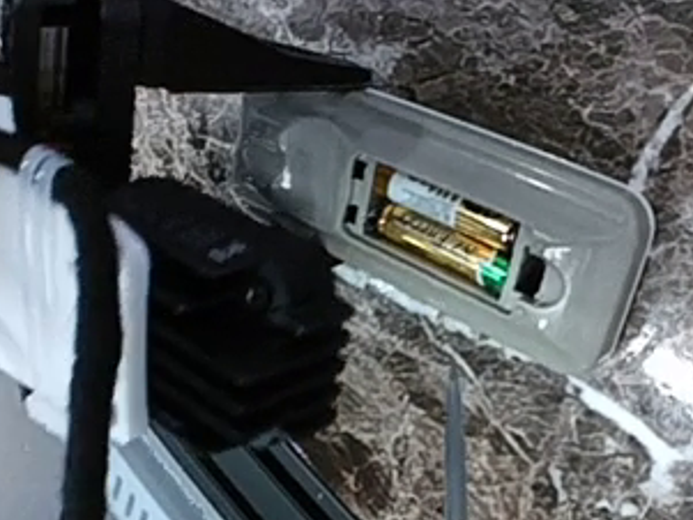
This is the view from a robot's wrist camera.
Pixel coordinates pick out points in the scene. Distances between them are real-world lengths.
Question: Checking: how far is the point at (399,24) from the point at (160,58)?
Answer: ~83 millimeters

Question: Which is nearer in depth, the point at (316,410) or the point at (180,10)?
Answer: The point at (316,410)

Question: Report the depth value at the point at (160,58).
Answer: ~169 millimeters

Question: Compute the depth of the point at (160,293) in camera coordinates.
Answer: ~115 millimeters

Question: What distance is the point at (433,320) from the camera at?
Answer: ~230 millimeters

